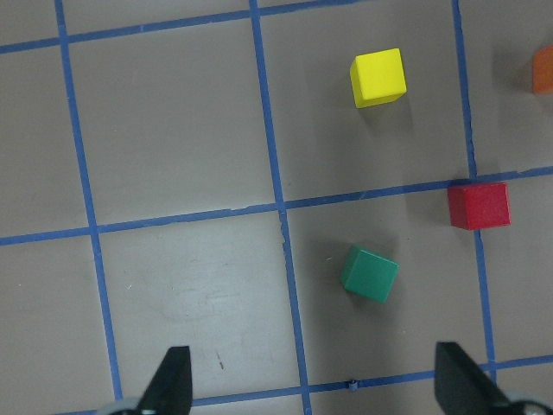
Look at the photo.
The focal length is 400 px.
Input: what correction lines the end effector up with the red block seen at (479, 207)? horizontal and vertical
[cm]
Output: right by 21.0 centimeters and up by 2.7 centimeters
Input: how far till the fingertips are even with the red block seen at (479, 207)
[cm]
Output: 29.5 centimeters
